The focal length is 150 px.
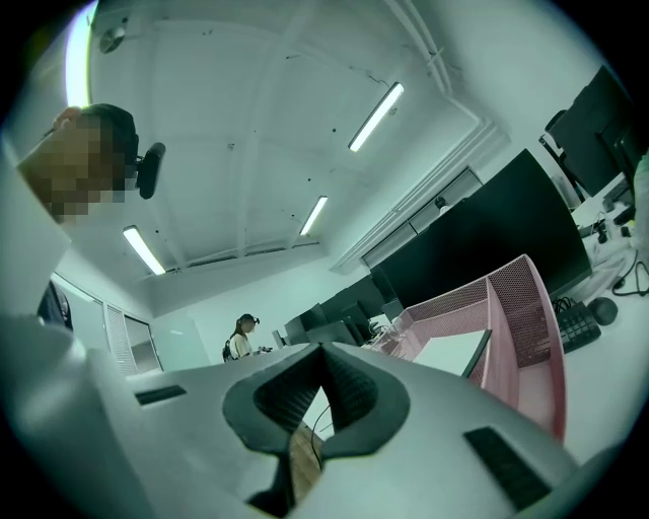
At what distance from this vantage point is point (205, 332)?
2422 millimetres

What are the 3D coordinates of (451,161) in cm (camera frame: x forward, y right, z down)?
(190.4, 215.7, -172.1)

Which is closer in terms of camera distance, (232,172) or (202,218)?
(232,172)

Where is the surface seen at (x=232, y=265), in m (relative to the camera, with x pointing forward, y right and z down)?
(3.403, -2.267, 0.077)

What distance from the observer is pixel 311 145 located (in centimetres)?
215.8

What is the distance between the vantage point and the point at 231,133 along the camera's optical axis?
139.6cm

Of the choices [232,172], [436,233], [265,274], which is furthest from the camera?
[265,274]

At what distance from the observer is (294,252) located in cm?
437.2

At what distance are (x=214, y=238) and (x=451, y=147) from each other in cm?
473.2

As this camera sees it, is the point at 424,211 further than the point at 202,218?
Yes

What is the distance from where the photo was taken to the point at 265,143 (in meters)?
1.77

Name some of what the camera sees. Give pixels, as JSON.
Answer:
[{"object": "organizer", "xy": [517, 334]}, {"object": "distant person", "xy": [243, 334]}]

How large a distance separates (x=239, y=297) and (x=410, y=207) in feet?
13.46

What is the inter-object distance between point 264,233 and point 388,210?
2892mm

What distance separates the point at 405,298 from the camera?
0.44 m

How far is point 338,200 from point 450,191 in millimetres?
2524

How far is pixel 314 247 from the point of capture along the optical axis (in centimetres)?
480.5

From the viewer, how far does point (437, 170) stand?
208.2cm
